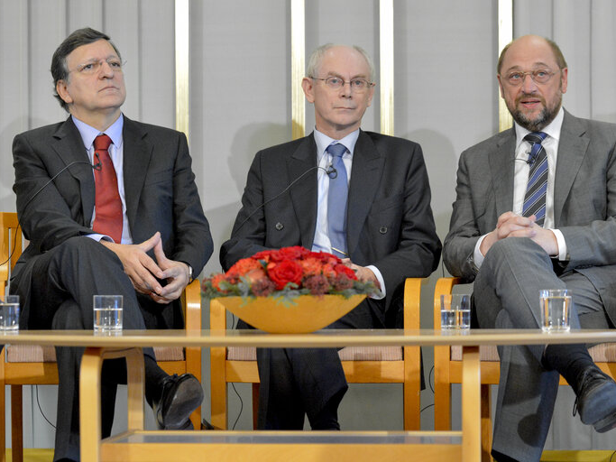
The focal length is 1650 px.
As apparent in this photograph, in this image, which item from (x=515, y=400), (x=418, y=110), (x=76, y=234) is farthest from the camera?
(x=418, y=110)

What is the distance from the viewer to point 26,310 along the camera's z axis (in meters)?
4.90

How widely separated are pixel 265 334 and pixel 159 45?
3393 millimetres

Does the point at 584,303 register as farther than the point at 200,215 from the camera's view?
No

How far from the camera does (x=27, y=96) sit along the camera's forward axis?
22.8 ft

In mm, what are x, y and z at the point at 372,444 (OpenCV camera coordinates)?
(139, 463, 3585)

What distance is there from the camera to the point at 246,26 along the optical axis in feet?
22.7

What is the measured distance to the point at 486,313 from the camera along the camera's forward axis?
4.74m

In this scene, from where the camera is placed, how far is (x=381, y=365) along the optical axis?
193 inches

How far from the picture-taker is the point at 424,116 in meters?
6.78

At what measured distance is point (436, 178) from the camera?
267 inches

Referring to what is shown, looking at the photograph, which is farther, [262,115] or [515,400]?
[262,115]

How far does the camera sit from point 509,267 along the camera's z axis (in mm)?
4433

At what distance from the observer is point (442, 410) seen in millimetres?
4933

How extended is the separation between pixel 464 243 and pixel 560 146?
51cm

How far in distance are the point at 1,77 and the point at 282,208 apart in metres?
1.69

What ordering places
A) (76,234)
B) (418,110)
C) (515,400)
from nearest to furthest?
(515,400) < (76,234) < (418,110)

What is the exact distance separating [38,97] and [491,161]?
7.07 feet

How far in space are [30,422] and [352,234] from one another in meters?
1.87

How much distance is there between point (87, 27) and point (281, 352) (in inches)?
84.2

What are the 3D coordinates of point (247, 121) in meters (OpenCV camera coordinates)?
(-0.25, -0.46, 6.89)

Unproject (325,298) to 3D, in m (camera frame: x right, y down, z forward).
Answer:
(0.04, 0.14, 3.55)

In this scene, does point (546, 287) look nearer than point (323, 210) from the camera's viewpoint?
Yes
